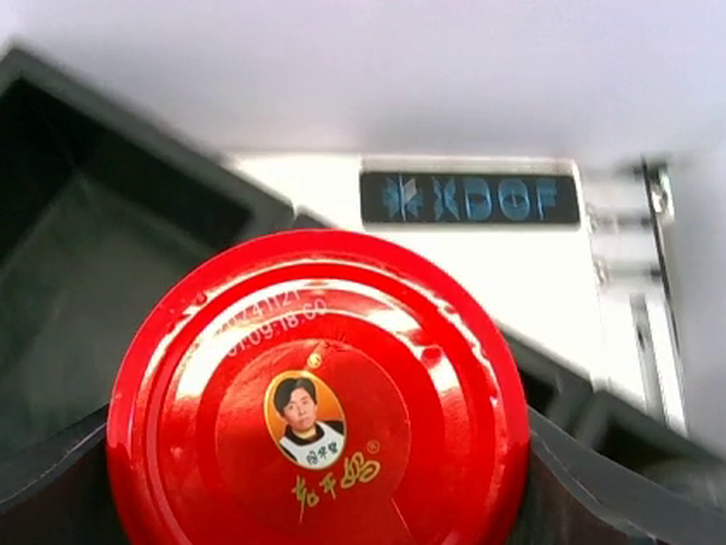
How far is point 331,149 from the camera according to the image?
333mm

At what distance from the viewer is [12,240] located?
0.29m

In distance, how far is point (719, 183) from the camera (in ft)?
1.13

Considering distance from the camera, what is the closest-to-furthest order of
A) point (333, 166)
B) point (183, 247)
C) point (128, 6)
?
point (128, 6) → point (183, 247) → point (333, 166)

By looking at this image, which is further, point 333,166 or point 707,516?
point 333,166

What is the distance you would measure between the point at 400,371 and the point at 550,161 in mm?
276

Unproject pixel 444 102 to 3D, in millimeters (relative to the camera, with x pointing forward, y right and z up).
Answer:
(307, 36, 75)

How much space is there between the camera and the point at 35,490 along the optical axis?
8.7 centimetres

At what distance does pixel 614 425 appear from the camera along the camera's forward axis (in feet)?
0.76

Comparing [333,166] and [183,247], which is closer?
[183,247]

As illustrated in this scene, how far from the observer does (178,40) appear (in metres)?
0.26

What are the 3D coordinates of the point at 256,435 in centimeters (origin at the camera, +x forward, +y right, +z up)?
(10.2, -1.6, -2.5)

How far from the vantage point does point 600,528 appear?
0.256ft

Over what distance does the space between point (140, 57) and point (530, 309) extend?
0.662 feet

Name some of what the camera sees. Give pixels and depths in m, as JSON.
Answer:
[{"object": "red-capped jar", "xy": [316, 506], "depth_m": 0.100}, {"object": "black tray", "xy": [7, 249], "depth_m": 0.294}]

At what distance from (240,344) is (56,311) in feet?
0.73

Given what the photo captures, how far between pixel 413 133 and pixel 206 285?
23.7 centimetres

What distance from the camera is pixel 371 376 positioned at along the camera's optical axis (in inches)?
4.10
